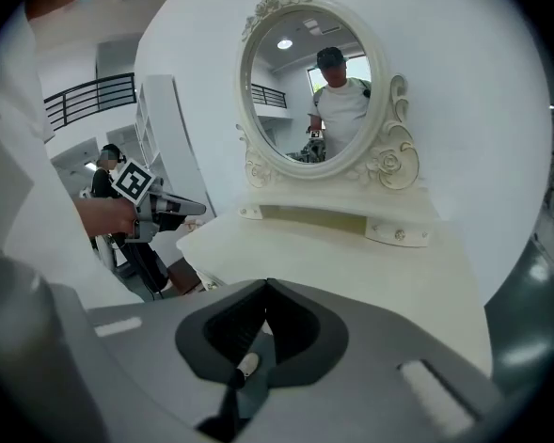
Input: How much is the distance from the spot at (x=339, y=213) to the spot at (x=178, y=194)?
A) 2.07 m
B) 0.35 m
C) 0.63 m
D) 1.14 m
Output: D
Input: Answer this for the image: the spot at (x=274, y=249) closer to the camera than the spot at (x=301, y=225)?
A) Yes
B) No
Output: A
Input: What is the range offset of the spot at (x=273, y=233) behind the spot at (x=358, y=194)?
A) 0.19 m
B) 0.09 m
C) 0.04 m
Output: B
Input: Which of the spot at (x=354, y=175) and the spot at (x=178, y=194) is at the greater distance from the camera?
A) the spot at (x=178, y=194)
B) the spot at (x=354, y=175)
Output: A
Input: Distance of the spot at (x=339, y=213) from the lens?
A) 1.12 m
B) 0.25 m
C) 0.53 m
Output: C
